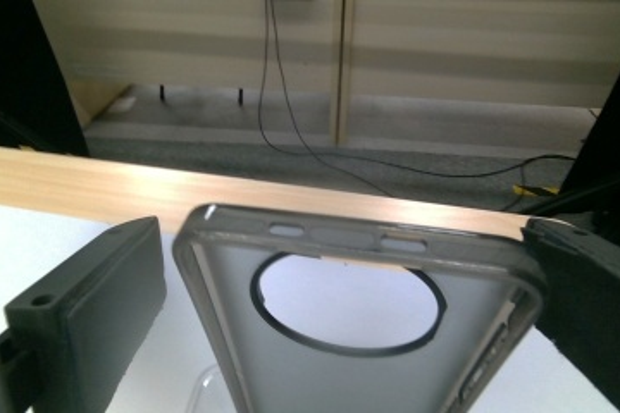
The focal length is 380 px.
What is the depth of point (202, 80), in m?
1.426
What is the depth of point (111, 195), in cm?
37.5
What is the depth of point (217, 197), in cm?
37.0
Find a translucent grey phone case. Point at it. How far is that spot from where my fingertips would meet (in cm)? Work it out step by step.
Where the fingertips would meet: at (333, 227), depth ≈ 11.2 cm
Translucent grey phone case: at (381, 374), depth ≈ 12.4 cm
Ahead = object depth - fingertip depth = 12.4 - 11.2 = 1.2 cm
Right of the fingertips ≈ 1.7 cm
Down from the fingertips ≈ 4.9 cm
Total distance = sqrt(ahead^2 + right^2 + down^2) = sqrt(1.2^2 + 1.7^2 + 4.9^2) = 5.3 cm
